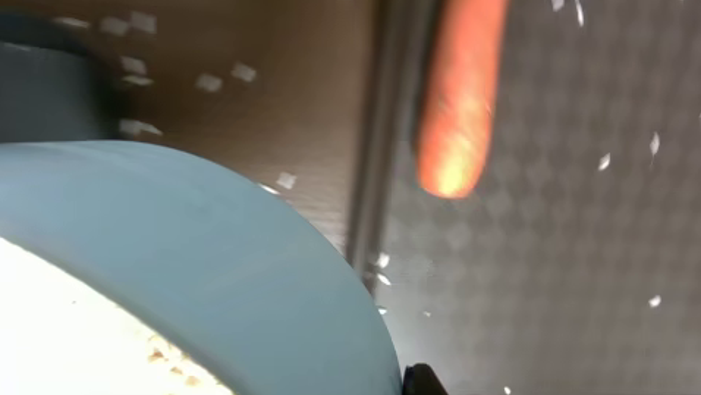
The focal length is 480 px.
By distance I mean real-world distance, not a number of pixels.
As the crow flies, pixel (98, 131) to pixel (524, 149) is 18.3cm.
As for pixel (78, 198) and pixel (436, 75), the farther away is pixel (436, 75).
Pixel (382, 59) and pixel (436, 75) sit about 2.6cm from each other.
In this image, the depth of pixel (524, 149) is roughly 22.2cm.
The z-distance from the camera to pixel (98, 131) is 19.9cm.
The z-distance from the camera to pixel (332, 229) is 22.2cm.
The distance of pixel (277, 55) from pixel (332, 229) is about 7.9cm.
